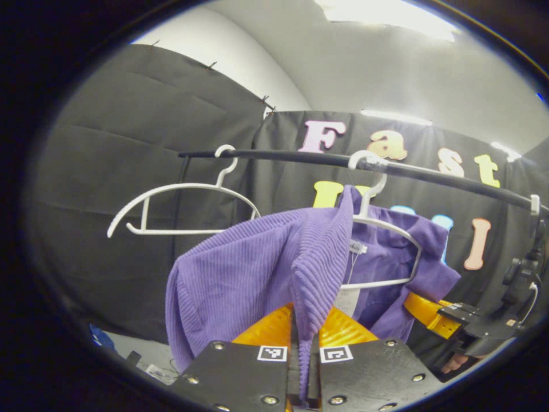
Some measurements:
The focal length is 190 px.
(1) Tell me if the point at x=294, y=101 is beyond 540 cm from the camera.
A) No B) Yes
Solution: A) No
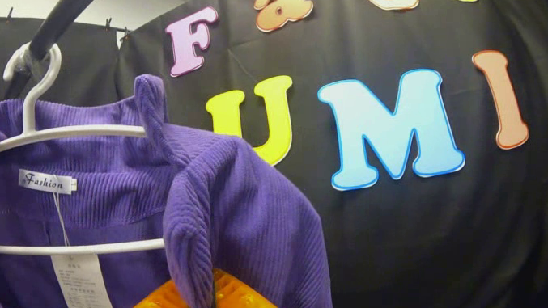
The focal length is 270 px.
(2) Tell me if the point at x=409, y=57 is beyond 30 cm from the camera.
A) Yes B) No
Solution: A) Yes
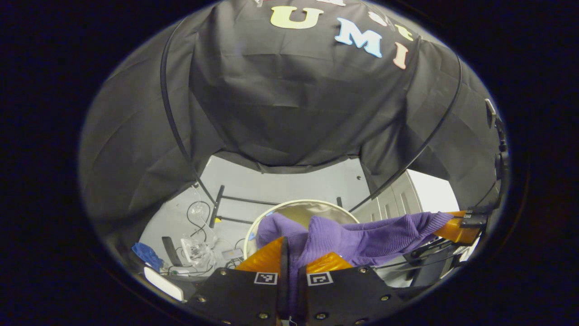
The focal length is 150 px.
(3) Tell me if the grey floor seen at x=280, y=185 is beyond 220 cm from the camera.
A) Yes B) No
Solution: B) No
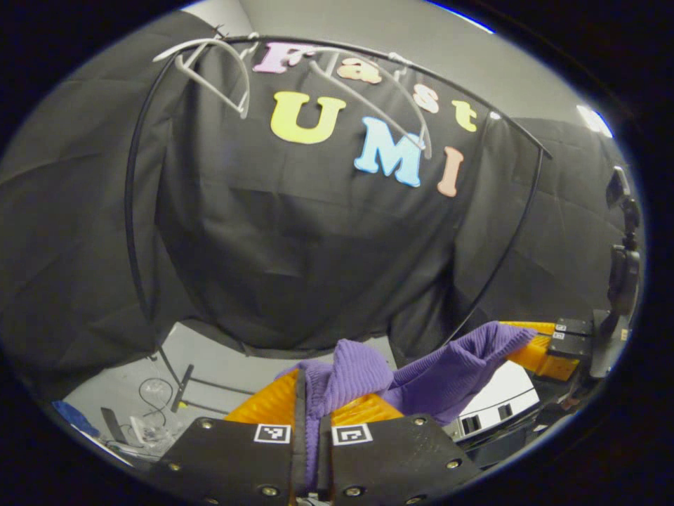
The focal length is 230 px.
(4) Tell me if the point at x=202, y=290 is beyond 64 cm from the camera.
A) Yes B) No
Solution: A) Yes
